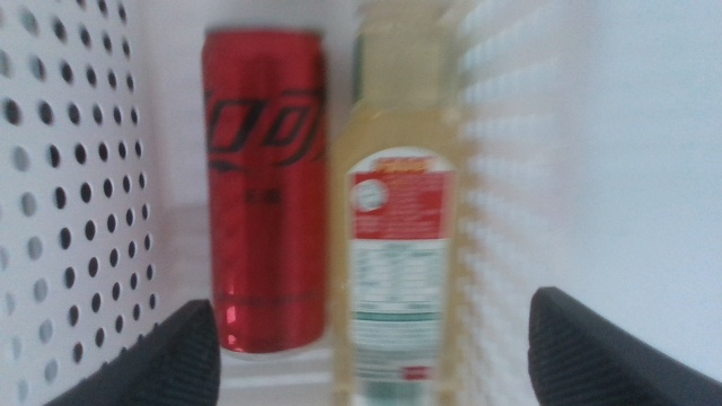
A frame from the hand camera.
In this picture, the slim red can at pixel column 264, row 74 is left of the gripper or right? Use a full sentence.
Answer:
Relative to the end effector, the slim red can at pixel column 264, row 74 falls on the left.
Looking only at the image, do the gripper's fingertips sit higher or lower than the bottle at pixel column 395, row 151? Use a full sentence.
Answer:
In the image, the gripper's fingertips appear lower than the bottle at pixel column 395, row 151.
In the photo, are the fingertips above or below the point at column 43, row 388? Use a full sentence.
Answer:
In the photo, the fingertips are above the point at column 43, row 388.
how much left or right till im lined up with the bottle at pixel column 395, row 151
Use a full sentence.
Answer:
To line the gripper up with the bottle at pixel column 395, row 151, it needs to move 1.0 centimeters to the right.
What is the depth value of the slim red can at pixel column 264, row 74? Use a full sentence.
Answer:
The slim red can at pixel column 264, row 74 is at a depth of 20.4 centimeters.
